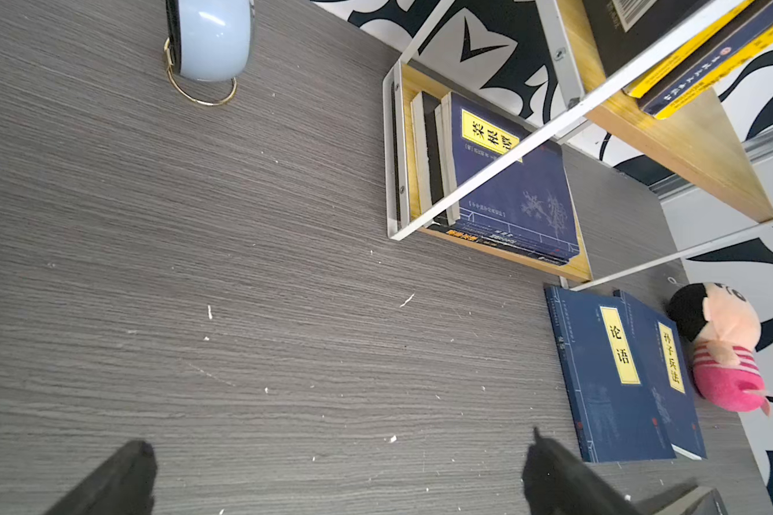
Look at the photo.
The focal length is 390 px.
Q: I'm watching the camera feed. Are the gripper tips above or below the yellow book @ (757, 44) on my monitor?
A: Below
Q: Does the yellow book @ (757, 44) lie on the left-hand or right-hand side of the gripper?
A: Right
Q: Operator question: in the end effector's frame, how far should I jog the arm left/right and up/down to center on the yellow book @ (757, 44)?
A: 25.0 cm right, 8.3 cm up
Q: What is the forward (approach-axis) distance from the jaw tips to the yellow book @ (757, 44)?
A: 18.8 cm
